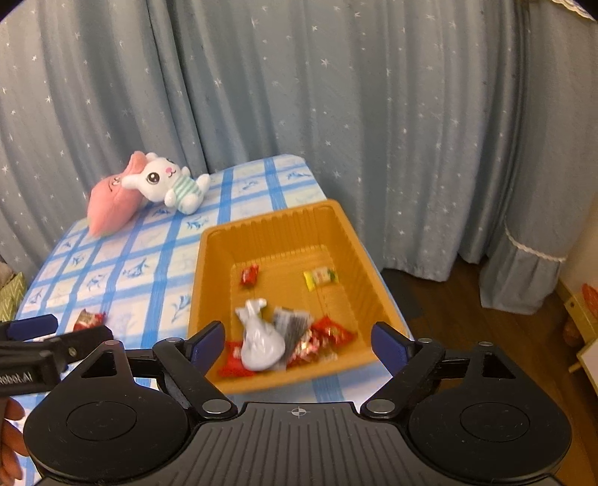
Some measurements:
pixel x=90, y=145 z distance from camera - 646 mm
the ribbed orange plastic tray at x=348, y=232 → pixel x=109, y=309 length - 420 mm
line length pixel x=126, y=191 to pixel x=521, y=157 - 1318 mm
